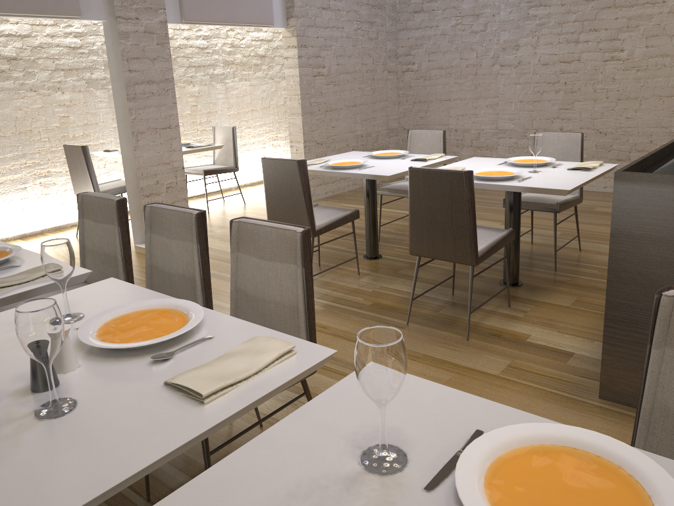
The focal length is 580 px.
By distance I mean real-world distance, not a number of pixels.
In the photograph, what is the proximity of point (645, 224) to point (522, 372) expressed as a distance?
918mm

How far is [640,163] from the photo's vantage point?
2496 millimetres

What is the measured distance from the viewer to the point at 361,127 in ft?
24.2

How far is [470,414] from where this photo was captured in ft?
3.63

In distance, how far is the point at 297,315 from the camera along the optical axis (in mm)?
2002

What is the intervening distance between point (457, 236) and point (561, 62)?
4.35m

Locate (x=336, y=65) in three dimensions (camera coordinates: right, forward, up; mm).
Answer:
(-4, 6866, 1917)

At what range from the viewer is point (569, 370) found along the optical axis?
2746mm

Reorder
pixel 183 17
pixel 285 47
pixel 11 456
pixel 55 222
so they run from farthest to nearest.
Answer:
1. pixel 285 47
2. pixel 55 222
3. pixel 183 17
4. pixel 11 456

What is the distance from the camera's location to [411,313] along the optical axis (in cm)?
349

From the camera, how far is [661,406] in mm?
1302

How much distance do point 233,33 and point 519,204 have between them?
16.7 ft

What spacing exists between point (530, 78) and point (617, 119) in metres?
1.08

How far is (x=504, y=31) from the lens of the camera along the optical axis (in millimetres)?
6813

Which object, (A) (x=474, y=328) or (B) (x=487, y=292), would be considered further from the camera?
(B) (x=487, y=292)

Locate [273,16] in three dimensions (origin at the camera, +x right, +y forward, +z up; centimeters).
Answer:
(-67, 612, 222)

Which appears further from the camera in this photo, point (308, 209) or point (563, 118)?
point (563, 118)

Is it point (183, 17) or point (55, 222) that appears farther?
point (55, 222)

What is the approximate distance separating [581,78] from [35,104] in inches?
224

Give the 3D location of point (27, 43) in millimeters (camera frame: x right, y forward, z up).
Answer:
(-2973, 5599, 1772)

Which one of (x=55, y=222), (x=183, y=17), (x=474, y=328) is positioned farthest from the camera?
(x=55, y=222)

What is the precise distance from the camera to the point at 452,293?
374 centimetres

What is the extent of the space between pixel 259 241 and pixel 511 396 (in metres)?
1.34
